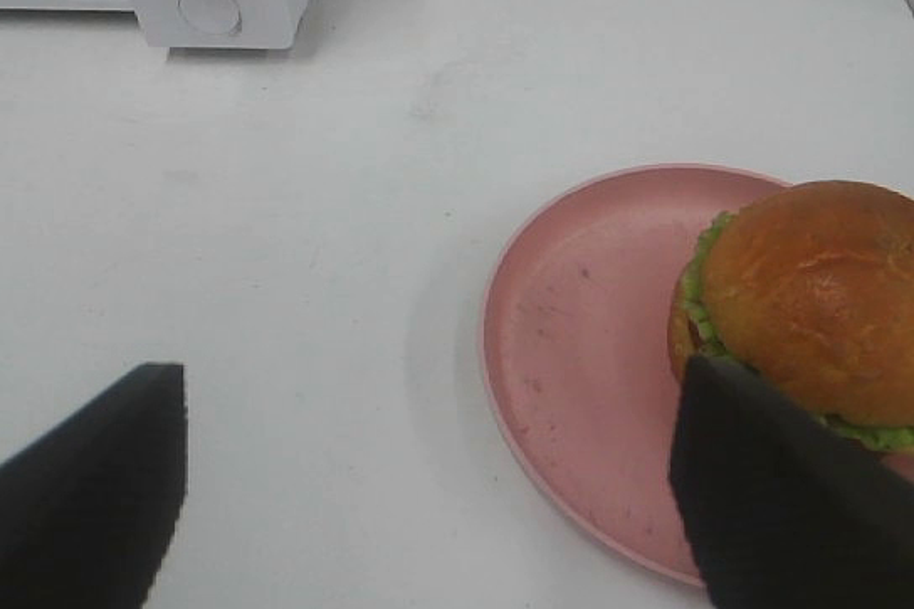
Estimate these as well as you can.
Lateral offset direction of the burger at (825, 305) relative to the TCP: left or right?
right
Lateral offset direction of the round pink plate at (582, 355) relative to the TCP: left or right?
right
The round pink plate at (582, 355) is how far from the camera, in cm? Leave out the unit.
38.8
